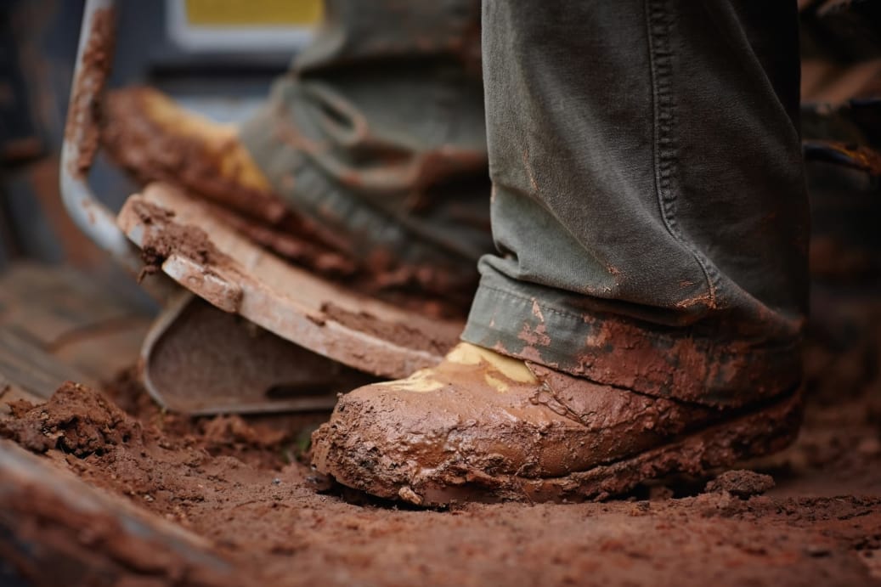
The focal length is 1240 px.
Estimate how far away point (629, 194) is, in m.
0.74
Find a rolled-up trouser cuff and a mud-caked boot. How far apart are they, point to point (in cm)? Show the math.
Rolled-up trouser cuff: pixel (628, 348), depth ≈ 77.2 cm
Mud-caked boot: pixel (528, 435), depth ≈ 74.8 cm
Gap in the image plane ≈ 8.2 cm
Depth gap = 77.2 − 74.8 = 2.4 cm
Straight-line distance = √(gap in the image plane² + depth gap²) = √(8.2² + 2.4²) = 8.5 cm
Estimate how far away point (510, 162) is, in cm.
77.7
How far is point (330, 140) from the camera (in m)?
1.04
